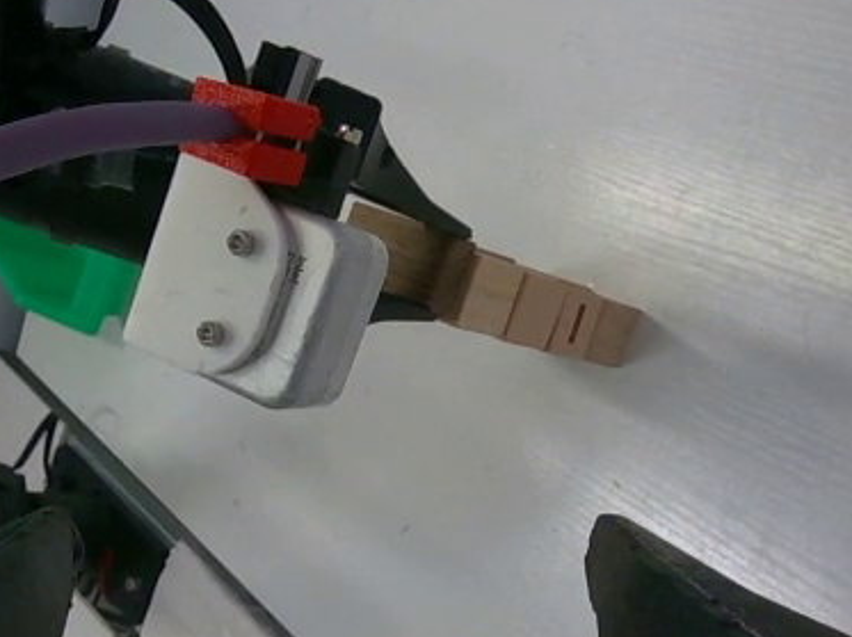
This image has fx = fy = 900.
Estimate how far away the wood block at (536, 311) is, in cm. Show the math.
Actual size ≈ 3.1 cm
Edge pixels: (524, 345), (550, 274)
Size in the image = √((550 − 524)² + (345 − 274)²) = 76 px
Distance = focal length × actual size / size in the image = 900 × 3.1 / 76 = 36.7 cm
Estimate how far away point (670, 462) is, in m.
0.409
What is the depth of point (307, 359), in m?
0.184
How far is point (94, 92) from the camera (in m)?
0.238
